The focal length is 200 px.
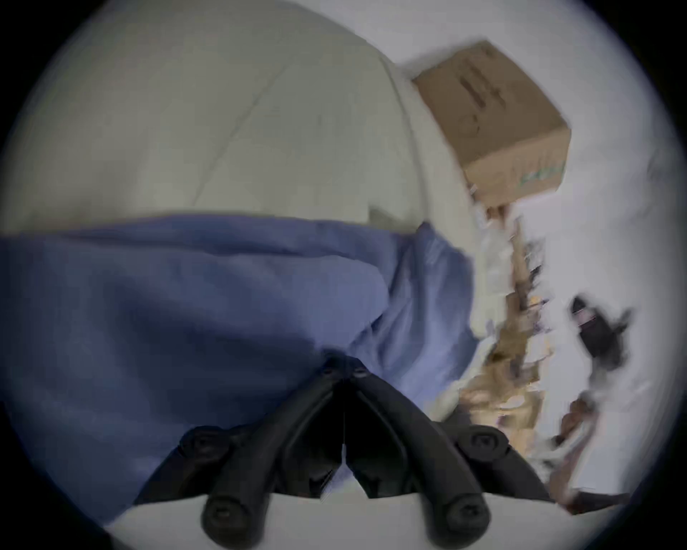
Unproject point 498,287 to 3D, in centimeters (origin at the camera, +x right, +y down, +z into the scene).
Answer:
(54.5, 4.2, 58.5)

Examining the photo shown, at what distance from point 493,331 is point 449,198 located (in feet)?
1.596

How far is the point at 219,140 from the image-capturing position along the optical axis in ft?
0.257

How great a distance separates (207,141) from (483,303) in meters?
0.590

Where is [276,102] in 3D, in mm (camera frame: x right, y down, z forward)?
(-48, -126, 107)

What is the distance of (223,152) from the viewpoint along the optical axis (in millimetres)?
80

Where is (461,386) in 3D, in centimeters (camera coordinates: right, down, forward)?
(21.0, 19.7, 28.9)

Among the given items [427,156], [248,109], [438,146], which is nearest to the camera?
[248,109]

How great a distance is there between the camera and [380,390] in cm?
7.4

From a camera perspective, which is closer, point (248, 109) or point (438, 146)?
point (248, 109)

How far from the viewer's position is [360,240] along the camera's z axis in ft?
0.422

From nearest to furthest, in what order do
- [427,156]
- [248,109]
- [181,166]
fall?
[181,166] < [248,109] < [427,156]

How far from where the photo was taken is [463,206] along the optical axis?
0.445 m

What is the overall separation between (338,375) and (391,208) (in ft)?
0.479

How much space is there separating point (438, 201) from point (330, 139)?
214 mm

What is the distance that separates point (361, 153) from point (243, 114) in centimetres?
10.6

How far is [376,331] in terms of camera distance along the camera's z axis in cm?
13.0

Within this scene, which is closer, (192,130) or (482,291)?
(192,130)

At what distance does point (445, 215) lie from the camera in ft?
0.967

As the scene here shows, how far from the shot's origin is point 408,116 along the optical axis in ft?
1.013

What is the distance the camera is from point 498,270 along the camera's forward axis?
1.876ft

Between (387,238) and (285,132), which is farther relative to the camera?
(387,238)

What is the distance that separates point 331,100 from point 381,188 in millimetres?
106
